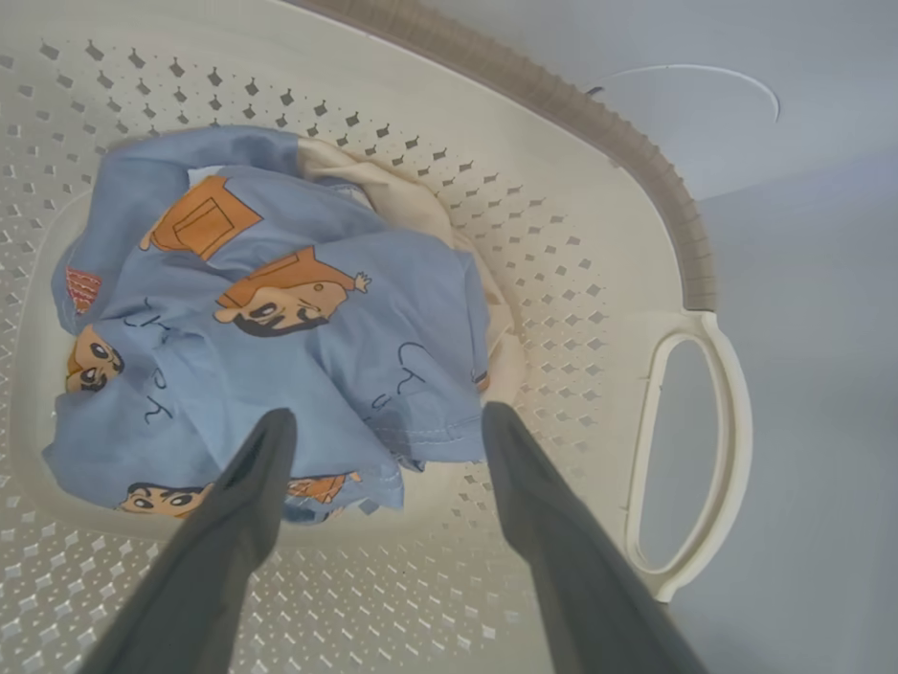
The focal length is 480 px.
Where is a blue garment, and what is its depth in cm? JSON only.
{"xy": [247, 307], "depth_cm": 15.0}
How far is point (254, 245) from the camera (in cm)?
15.8
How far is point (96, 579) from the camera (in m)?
0.184
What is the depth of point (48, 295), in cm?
20.3
